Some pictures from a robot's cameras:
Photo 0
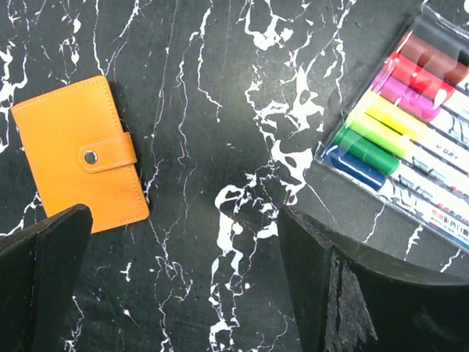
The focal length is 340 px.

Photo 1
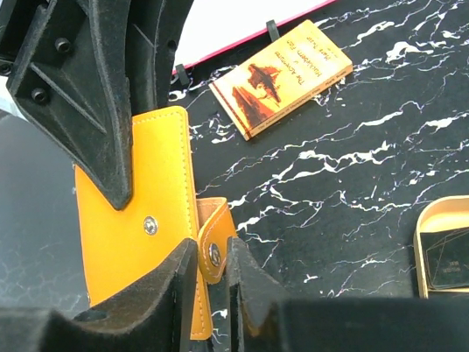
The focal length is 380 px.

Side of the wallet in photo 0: left.
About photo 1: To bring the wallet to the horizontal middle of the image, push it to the right.
